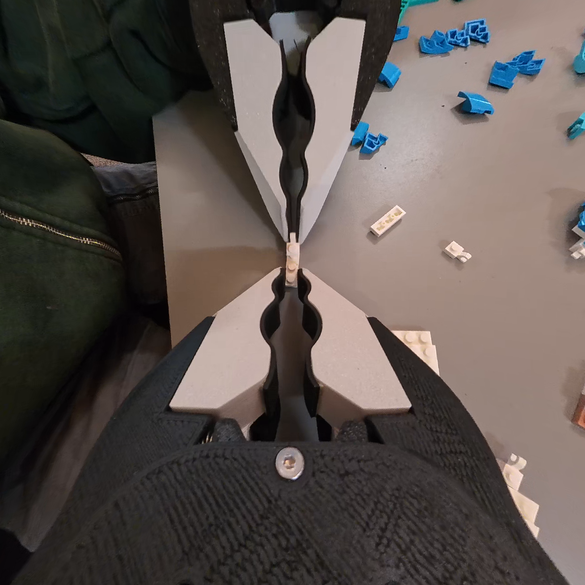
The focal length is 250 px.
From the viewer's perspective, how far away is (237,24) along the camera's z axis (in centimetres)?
10.9

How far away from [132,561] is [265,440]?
0.325ft

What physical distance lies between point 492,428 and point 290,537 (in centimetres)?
13.6

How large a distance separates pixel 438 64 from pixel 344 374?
0.881 ft

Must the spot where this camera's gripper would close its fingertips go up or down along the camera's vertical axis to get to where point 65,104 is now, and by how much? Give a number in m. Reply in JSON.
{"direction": "up", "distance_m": 0.145}

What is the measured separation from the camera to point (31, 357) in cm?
17.0

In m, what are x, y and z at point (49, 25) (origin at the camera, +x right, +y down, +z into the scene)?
(-0.169, -0.186, 0.171)

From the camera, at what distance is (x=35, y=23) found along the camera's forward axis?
0.17 meters

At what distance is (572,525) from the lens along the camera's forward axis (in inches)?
4.40

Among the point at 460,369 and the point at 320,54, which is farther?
the point at 460,369

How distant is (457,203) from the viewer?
164mm

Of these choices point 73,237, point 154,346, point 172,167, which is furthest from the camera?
point 154,346

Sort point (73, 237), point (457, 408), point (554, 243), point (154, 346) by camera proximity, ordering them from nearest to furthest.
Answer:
point (457, 408)
point (554, 243)
point (73, 237)
point (154, 346)

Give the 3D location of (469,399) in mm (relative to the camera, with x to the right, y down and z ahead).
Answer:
(94, 56, 130)

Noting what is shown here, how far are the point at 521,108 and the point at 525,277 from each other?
0.14 metres

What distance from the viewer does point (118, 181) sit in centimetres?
33.1

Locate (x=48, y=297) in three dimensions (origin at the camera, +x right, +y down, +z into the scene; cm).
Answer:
(-18.2, 0.4, 18.3)

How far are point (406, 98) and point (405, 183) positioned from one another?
0.08 metres

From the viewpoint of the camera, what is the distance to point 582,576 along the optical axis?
0.349ft

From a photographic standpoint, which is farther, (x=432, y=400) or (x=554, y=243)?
(x=554, y=243)

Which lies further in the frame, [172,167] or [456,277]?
[172,167]

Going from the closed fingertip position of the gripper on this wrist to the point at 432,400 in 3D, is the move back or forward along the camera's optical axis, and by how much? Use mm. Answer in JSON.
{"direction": "back", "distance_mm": 87}

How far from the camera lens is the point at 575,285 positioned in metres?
0.14

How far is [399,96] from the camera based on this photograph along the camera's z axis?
0.19m

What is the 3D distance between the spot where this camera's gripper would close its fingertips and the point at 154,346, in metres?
0.23

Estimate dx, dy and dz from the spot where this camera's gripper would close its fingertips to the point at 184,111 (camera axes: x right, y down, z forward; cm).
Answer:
(-9.0, -13.8, 5.2)

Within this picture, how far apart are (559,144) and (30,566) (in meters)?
0.30
